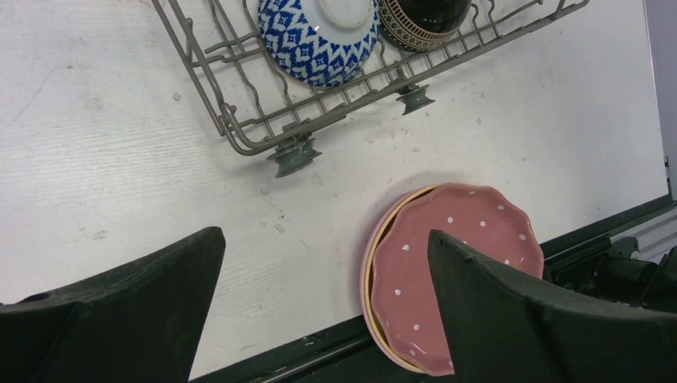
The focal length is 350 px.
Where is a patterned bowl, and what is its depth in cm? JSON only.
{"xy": [318, 32], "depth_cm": 28.0}
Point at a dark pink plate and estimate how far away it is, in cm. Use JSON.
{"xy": [466, 211], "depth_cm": 36.2}
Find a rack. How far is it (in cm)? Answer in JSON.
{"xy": [306, 107], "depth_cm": 33.5}
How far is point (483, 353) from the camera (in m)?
0.092
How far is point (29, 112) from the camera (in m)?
0.251
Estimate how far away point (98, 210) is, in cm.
26.8
